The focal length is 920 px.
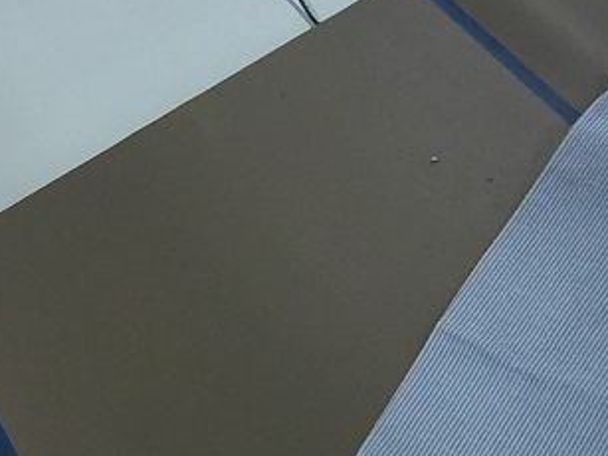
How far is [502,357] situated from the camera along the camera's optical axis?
50.7 centimetres

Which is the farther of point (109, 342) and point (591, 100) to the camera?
point (591, 100)

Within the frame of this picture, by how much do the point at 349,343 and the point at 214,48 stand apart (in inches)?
15.03

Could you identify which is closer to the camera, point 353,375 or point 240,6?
point 353,375

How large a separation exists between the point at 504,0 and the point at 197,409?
0.354 m

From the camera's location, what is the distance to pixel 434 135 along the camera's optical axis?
1.969ft

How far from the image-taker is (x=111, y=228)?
59.7 cm

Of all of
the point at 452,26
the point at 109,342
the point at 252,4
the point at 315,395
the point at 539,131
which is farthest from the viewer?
the point at 252,4

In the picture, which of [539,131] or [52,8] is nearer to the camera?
[539,131]

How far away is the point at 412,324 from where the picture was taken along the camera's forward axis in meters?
0.529

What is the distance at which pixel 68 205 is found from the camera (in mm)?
613

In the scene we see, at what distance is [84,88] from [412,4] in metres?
0.308

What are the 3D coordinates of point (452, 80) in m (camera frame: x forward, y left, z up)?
(0.623, -0.099, 0.097)

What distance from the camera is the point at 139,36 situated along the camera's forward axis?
84.2 cm

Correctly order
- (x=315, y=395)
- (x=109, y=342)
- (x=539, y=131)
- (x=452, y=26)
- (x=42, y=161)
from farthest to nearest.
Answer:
(x=42, y=161) > (x=452, y=26) > (x=539, y=131) > (x=109, y=342) > (x=315, y=395)

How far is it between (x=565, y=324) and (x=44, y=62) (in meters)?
0.536

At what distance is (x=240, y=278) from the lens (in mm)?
563

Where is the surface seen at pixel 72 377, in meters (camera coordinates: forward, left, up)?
(0.542, 0.137, -0.088)

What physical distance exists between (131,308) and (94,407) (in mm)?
66

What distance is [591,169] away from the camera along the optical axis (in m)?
0.564

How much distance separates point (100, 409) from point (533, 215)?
11.07 inches

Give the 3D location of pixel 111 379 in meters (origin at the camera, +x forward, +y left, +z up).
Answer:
(0.538, 0.113, -0.089)

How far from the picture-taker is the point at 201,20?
842 millimetres
